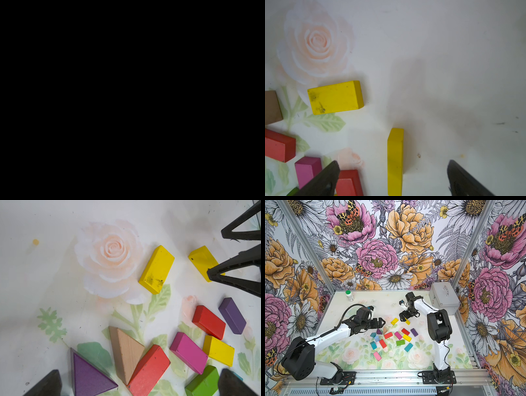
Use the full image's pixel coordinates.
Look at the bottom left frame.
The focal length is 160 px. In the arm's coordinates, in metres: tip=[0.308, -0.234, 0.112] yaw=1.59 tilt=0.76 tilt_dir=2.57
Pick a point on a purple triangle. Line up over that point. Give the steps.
Purple triangle: pixel (89, 378)
Going straight down, the gripper lands at: (99, 346)
Gap right in the picture ≈ -0.016 m
Gap up in the picture ≈ -0.022 m
Picture right, in the arm's axes = (cos(yaw), sin(yaw)) = (cos(1.59), sin(1.59)) = (-0.019, 1.000)
Picture up, in the arm's axes = (-sin(yaw), cos(yaw)) = (-1.000, -0.019)
Move = gap right × picture right + gap up × picture up = -0.016 × (-0.019, 1.000) + (-0.022) × (-1.000, -0.019) = (0.022, -0.016) m
Target = tip + move = (0.308, -0.234) + (0.022, -0.016) = (0.330, -0.250) m
Length of the move = √(0.022² + (-0.016)²) = 0.027 m
Lined up before the move (within 0.02 m)? 0.027 ≥ 0.02, so no
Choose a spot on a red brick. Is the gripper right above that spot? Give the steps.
Red brick: pixel (148, 373)
Going straight down, the gripper lands at: (99, 346)
Gap right in the picture ≈ 0.058 m
Gap up in the picture ≈ -0.033 m
Picture right, in the arm's axes = (cos(yaw), sin(yaw)) = (cos(1.59), sin(1.59)) = (-0.019, 1.000)
Picture up, in the arm's axes = (-sin(yaw), cos(yaw)) = (-1.000, -0.019)
Move = gap right × picture right + gap up × picture up = 0.058 × (-0.019, 1.000) + (-0.033) × (-1.000, -0.019) = (0.032, 0.059) m
Target = tip + move = (0.308, -0.234) + (0.032, 0.059) = (0.340, -0.175) m
Length of the move = √(0.032² + 0.059²) = 0.067 m
Lined up (within 0.02 m)? 0.067 ≥ 0.02, so no
